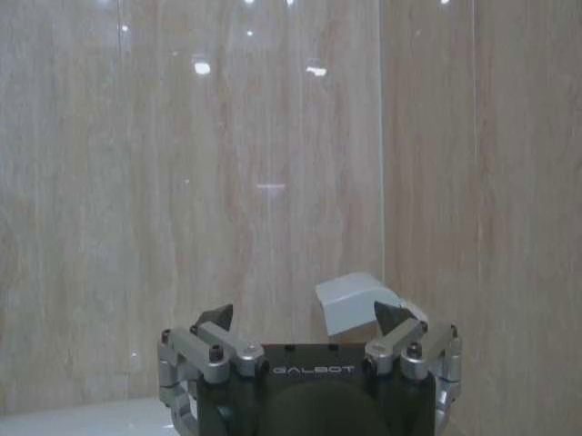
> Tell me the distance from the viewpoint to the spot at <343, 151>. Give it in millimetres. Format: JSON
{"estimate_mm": 572}
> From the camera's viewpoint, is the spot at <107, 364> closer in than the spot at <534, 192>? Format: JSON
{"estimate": false}
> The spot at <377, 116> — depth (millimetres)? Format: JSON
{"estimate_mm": 591}
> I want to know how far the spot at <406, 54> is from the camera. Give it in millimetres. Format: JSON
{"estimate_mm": 508}
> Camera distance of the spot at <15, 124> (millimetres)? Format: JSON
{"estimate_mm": 484}
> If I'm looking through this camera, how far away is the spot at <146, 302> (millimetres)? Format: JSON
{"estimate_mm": 510}
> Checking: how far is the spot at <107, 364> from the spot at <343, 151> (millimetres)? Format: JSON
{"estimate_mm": 512}
